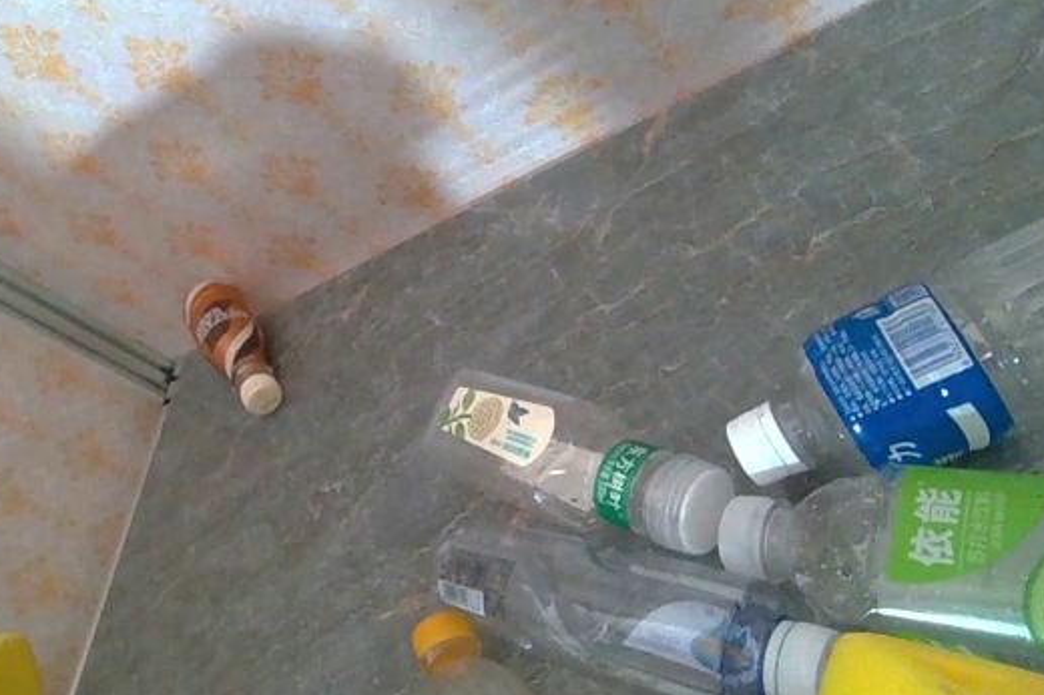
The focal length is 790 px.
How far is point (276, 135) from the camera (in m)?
0.59
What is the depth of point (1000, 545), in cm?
23.1
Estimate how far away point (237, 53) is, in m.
0.54
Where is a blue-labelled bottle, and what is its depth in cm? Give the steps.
Location: (926, 376)
Endpoints: (881, 299), (958, 456)
Size in the image = √((958 − 881)² + (456 − 299)²) = 175 px
Real size ≈ 6.1 cm
Depth = focal length × real size ÷ size in the image = 790 × 6.1 ÷ 175 = 27.5 cm
